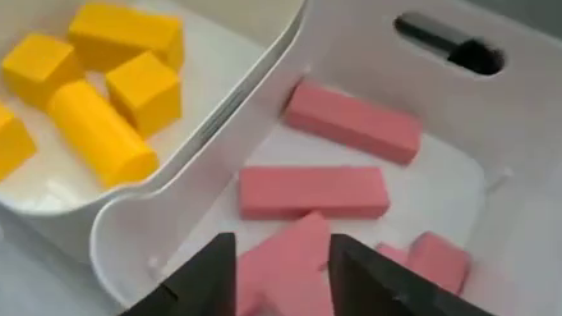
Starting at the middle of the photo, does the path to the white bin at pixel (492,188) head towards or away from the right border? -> towards
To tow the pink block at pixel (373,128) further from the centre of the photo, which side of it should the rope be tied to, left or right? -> right
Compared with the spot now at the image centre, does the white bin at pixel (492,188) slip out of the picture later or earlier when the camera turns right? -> later
